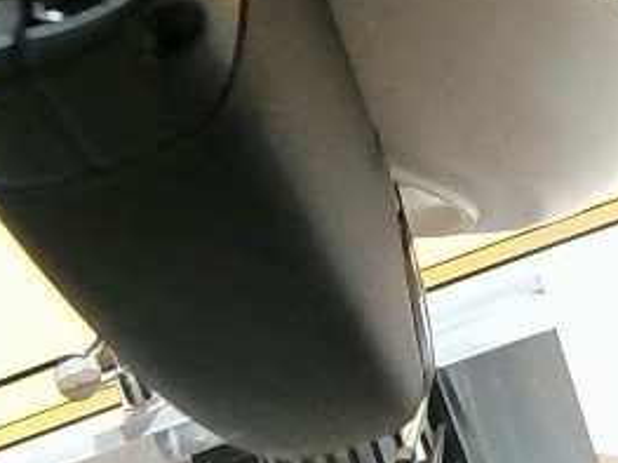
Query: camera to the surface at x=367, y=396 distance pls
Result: 9.0 cm.
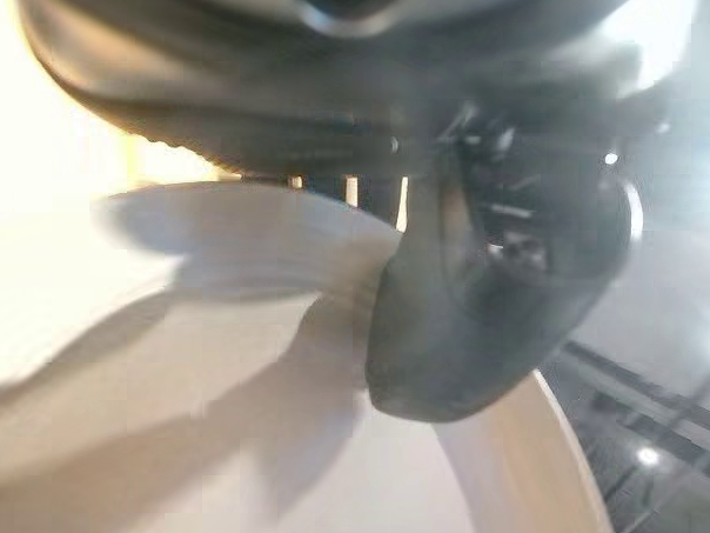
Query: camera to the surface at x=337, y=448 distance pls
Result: 5.9 cm.
